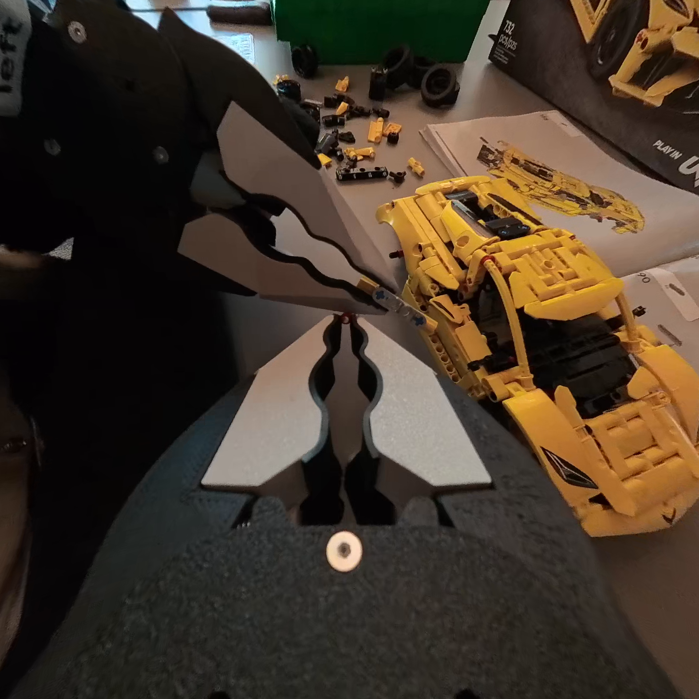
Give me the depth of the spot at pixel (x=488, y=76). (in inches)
17.1
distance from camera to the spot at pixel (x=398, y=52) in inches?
15.0
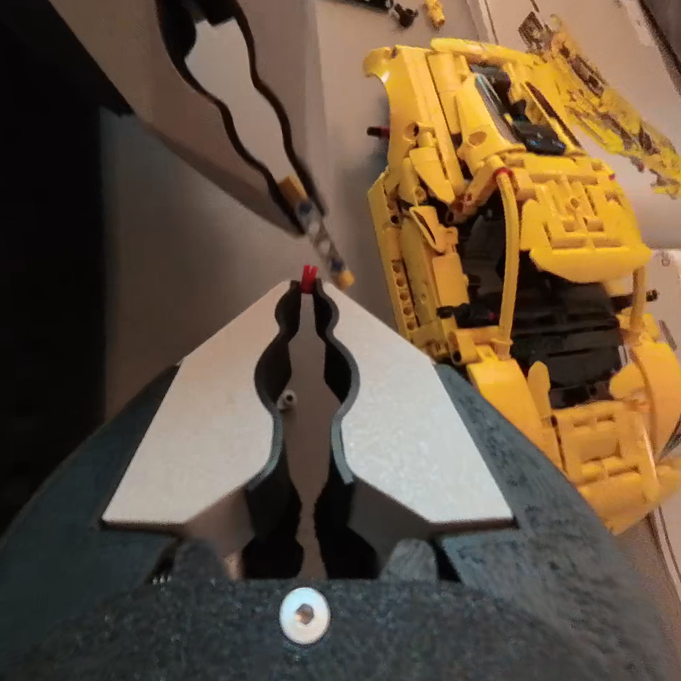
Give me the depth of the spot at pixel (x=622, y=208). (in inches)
8.0
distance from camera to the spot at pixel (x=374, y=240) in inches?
9.1
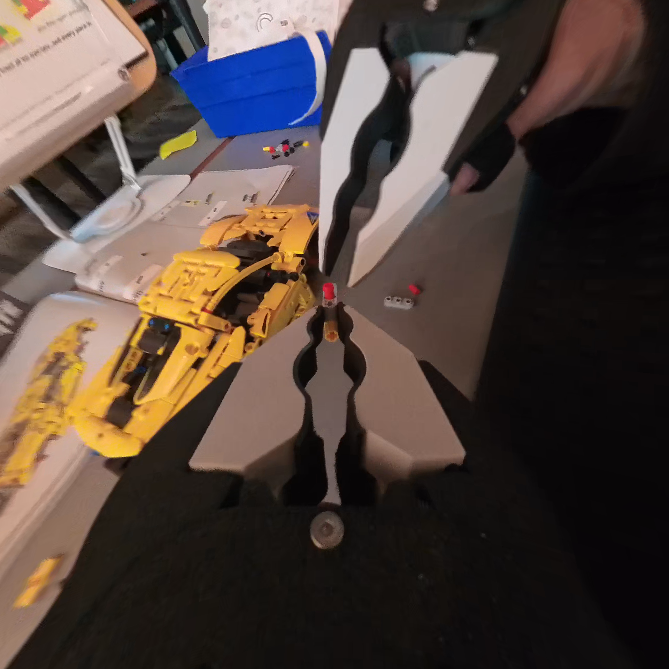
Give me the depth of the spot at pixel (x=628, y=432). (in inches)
5.0
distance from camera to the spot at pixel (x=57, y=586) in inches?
7.1
